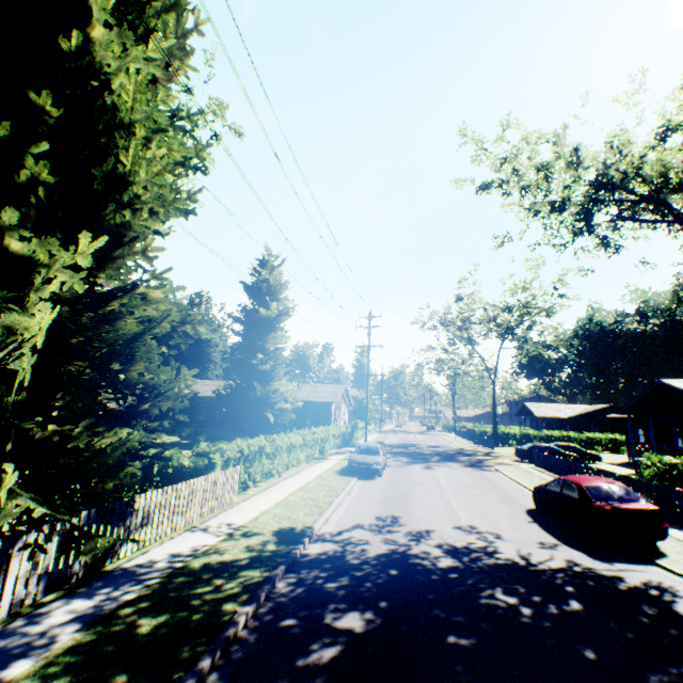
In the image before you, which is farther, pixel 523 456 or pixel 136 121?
pixel 523 456

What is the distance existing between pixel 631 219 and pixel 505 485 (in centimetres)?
1483

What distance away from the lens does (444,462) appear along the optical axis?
26.6 meters

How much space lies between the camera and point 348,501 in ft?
44.8

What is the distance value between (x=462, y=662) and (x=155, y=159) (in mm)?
9708

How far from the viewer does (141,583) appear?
6438 mm

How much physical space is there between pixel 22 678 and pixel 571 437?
55.1 metres

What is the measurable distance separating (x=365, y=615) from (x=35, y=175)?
348 inches

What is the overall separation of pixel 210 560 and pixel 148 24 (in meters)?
11.6

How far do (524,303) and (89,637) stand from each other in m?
47.4

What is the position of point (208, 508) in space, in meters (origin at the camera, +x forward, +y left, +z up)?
(10.82, 4.21, -5.29)

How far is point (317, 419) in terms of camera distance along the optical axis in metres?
36.3

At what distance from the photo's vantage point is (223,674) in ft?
14.7

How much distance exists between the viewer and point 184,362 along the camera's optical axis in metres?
54.7

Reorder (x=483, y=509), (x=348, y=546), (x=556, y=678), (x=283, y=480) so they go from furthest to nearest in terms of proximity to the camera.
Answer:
(x=283, y=480), (x=483, y=509), (x=348, y=546), (x=556, y=678)

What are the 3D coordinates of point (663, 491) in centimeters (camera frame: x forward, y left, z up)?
(1327, -1250, -582)

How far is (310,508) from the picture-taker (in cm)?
1191

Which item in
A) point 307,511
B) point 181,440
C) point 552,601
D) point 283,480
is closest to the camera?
point 552,601

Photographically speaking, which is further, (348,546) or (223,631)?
(348,546)

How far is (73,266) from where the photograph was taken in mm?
6121

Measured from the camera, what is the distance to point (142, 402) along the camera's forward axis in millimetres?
6453

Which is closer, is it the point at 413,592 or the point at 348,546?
the point at 413,592

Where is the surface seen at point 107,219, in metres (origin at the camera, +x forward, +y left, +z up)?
(6.19, 4.24, 2.21)
